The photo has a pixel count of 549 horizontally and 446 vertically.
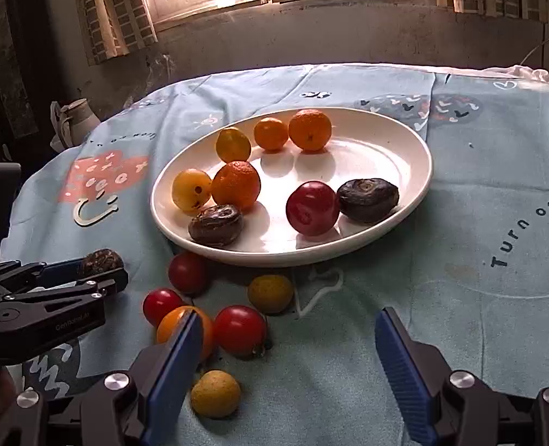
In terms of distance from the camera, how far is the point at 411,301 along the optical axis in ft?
0.623

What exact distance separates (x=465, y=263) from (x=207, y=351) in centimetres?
17.7

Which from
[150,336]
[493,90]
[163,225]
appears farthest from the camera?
[493,90]

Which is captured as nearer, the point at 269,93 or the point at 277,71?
the point at 269,93

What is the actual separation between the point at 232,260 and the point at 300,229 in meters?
0.056

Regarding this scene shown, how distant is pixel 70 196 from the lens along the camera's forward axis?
14.64 inches

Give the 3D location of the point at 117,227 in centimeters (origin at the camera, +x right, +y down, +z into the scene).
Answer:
(-16.2, 0.4, 31.9)

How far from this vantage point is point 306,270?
23.0cm

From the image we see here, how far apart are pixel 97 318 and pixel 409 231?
223 millimetres

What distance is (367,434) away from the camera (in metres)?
0.136

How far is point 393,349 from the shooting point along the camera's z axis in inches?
3.76

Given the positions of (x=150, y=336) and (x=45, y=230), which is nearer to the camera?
(x=150, y=336)

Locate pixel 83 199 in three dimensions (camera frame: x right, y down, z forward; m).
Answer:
(-0.244, -0.030, 0.377)

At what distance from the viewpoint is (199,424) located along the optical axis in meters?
0.157

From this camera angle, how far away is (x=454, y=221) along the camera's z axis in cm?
23.4

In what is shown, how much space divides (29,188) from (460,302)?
1.843ft

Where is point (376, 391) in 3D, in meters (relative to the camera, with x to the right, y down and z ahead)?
(0.052, 0.088, 0.153)

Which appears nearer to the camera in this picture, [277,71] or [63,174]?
[63,174]

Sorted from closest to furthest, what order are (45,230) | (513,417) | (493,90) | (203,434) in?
1. (513,417)
2. (203,434)
3. (45,230)
4. (493,90)

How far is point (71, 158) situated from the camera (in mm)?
473

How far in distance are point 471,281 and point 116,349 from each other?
0.248m

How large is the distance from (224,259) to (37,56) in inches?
64.99

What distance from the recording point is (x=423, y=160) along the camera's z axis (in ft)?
0.868
